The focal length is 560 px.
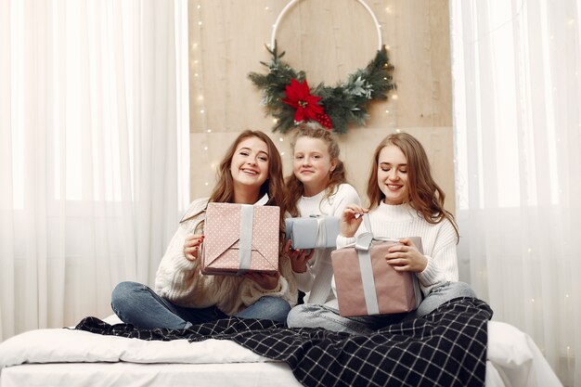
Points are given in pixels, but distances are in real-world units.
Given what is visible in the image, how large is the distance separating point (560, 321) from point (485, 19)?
1.45m

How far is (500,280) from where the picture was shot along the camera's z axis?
2.62 m

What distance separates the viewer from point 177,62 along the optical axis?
3.11 m

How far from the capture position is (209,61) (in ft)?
10.0

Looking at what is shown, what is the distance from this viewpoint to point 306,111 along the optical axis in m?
2.90

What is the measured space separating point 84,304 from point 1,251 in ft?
1.53

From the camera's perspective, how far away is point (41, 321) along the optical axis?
2.67 m

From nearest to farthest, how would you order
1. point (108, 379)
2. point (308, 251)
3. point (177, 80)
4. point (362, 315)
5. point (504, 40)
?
point (108, 379) → point (362, 315) → point (308, 251) → point (504, 40) → point (177, 80)

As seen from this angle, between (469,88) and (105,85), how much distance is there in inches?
73.3

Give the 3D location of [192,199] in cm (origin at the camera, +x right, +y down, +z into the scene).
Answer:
(-53, 3, 302)

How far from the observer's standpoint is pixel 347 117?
291cm

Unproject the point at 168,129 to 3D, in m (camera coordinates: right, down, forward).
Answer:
(-0.67, -0.35, 3.06)

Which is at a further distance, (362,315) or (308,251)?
(308,251)

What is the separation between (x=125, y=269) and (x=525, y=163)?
6.60 feet

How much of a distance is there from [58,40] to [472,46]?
81.1 inches

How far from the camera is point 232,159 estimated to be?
2.21 meters

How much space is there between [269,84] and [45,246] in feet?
4.54

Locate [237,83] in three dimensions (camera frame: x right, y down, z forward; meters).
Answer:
(-0.29, -0.60, 3.04)

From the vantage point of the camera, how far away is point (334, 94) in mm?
2926

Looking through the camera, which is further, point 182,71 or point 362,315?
point 182,71

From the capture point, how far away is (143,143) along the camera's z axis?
9.64 feet

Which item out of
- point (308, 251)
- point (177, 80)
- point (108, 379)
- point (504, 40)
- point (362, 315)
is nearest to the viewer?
point (108, 379)

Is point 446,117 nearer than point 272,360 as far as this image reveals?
No
